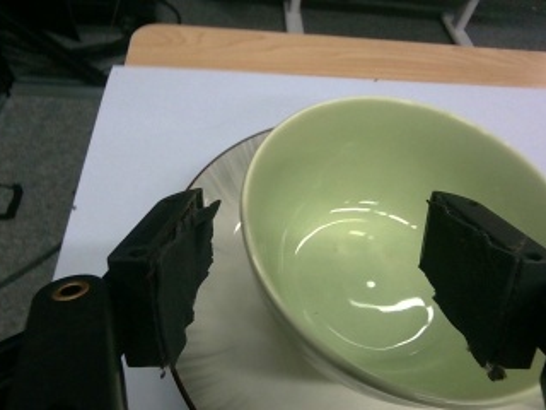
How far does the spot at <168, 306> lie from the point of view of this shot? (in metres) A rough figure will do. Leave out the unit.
0.07
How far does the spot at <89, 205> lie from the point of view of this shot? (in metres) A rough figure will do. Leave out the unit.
0.20
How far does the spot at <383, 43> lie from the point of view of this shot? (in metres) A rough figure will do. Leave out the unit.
0.36
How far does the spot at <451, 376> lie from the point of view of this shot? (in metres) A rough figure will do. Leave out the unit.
0.13
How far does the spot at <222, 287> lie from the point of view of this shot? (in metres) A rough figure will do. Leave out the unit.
0.17
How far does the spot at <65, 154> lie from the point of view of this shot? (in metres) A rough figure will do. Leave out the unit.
1.01
